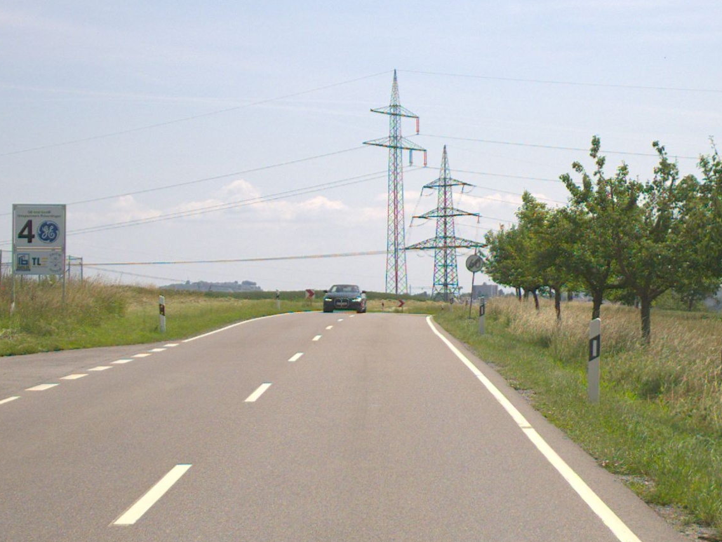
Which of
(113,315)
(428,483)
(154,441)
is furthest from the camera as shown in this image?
(113,315)

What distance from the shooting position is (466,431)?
2087cm

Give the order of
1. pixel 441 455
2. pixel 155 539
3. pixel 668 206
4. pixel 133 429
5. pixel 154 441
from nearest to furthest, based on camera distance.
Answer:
pixel 155 539
pixel 441 455
pixel 154 441
pixel 133 429
pixel 668 206

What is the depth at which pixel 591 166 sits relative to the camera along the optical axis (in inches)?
1770

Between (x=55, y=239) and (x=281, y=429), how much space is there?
3365 centimetres

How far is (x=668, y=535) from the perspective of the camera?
1314 centimetres

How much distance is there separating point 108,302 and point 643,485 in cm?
3731

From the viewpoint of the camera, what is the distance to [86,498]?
587 inches

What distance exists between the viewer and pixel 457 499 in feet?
49.1

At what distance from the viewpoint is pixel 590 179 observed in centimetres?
4356

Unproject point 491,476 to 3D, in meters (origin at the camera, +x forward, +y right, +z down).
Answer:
(16.73, 1.00, 1.57)

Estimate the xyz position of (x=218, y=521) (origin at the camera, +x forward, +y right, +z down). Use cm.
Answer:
(1343, -88, 154)

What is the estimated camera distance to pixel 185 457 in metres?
17.9

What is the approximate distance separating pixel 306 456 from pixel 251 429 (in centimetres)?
299

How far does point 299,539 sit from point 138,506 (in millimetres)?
2033

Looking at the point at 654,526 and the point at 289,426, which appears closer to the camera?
the point at 654,526

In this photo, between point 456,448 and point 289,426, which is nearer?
point 456,448

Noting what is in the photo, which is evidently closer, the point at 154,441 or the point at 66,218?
the point at 154,441

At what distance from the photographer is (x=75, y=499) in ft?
48.7

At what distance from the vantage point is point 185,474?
16.4m

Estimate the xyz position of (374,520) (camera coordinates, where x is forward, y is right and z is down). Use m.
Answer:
(13.56, 0.09, 1.54)

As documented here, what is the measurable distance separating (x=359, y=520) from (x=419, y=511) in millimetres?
706

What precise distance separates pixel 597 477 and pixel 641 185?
28.6 m
